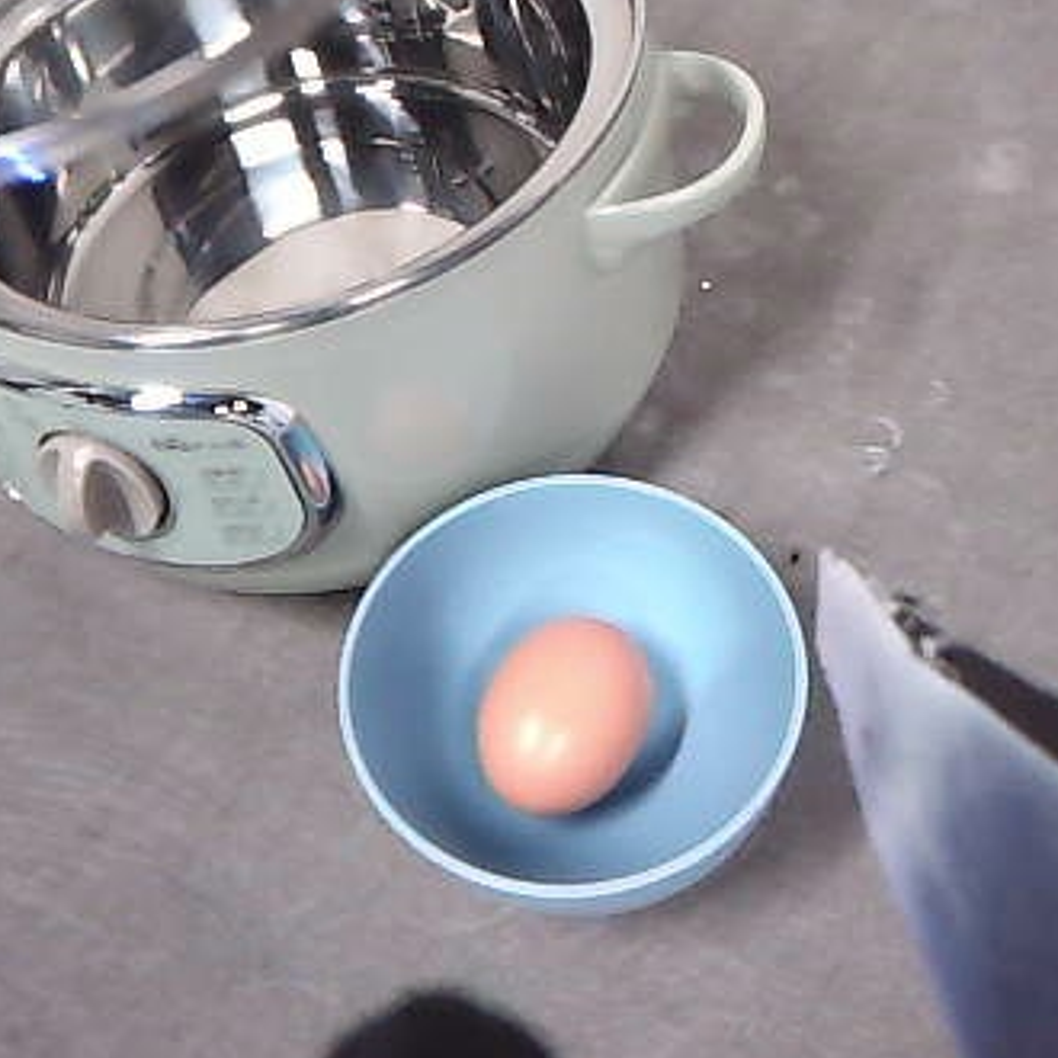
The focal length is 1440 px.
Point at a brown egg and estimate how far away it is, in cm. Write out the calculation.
Pixel: (569, 710)
Endpoints: (511, 806), (616, 630)
Span in the image = sqrt((616 - 511)**2 + (806 - 630)**2) = 205 px
True span ~ 5.5 cm
Distance = focal length * true span / span in the image = 1440 * 5.5 / 205 = 38.6 cm
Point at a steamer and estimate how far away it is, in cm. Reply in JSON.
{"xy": [472, 354], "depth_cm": 38.2}
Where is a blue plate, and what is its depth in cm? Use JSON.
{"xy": [424, 703], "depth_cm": 40.3}
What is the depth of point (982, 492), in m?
0.444
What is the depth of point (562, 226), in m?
0.380
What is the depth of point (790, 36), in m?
0.605
